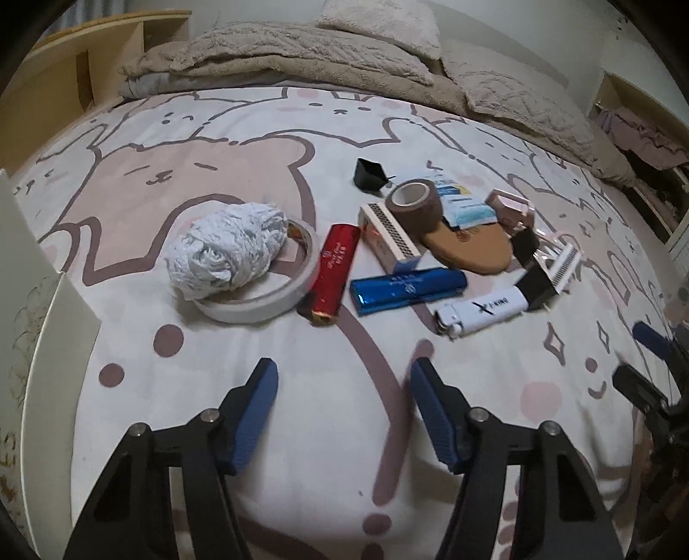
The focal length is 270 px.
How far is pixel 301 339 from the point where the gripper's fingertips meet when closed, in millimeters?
25

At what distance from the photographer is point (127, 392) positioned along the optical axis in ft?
0.326

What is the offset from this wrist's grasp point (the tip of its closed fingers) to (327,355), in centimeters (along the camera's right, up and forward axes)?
(-0.7, 0.4, 0.3)

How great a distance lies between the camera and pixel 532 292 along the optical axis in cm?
16.2

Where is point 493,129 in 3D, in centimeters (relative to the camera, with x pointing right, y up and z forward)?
(37.1, 40.6, 47.5)

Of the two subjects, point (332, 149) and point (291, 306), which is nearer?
point (291, 306)

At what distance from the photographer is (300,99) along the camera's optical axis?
391mm

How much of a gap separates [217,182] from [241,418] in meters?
0.224

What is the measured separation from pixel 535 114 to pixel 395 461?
3.077 ft

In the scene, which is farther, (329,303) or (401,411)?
(329,303)

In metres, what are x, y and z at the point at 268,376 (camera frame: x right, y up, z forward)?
(-0.032, -0.035, 0.109)

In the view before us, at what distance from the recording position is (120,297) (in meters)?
0.131

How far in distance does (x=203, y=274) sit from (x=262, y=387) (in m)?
0.061

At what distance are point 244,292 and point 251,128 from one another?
285 mm

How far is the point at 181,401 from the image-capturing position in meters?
0.105

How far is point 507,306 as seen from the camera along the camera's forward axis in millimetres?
156

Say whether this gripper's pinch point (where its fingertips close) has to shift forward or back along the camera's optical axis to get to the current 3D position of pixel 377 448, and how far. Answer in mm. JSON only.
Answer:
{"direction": "back", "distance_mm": 23}

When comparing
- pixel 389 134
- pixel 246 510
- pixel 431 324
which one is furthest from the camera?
pixel 389 134

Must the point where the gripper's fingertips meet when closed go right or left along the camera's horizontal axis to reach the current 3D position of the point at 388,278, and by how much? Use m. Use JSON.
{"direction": "right", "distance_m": 0.029}

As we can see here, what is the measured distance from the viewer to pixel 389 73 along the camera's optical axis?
47.3 centimetres

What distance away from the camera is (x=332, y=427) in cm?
11.1

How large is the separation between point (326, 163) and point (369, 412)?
0.796 feet

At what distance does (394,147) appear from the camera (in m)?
0.297

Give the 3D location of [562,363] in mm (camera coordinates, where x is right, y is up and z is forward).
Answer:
(164, -51, 141)

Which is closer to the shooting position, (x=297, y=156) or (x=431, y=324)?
(x=431, y=324)

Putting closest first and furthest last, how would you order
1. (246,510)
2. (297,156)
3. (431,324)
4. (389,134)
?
1. (246,510)
2. (431,324)
3. (297,156)
4. (389,134)

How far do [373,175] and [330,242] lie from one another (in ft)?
0.292
